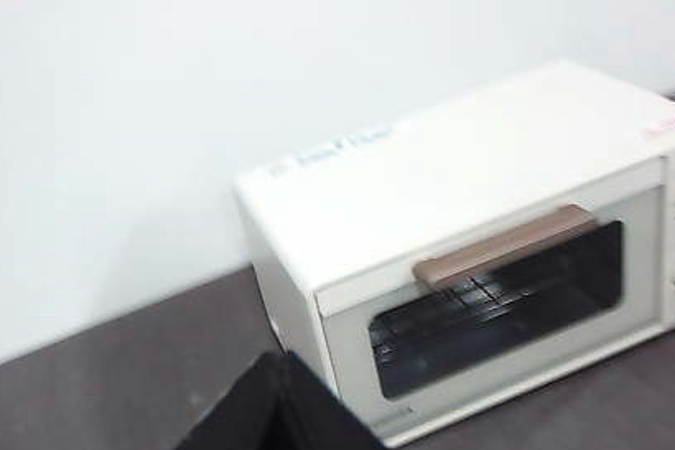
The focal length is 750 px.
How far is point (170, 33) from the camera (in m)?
0.780
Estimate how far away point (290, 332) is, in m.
0.640
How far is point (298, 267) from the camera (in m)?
0.529
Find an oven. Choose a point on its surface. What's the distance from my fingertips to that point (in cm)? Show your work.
Where the fingertips would meet: at (283, 405), depth ≈ 12.3 cm
Oven: at (496, 249), depth ≈ 52.0 cm
Ahead = object depth - fingertip depth = 52.0 - 12.3 = 39.7 cm
Right of the fingertips ≈ 15.1 cm
Down from the fingertips ≈ -1.3 cm
Distance = √(ahead² + right² + down²) = √(39.7² + 15.1² + (-1.3)²) = 42.5 cm
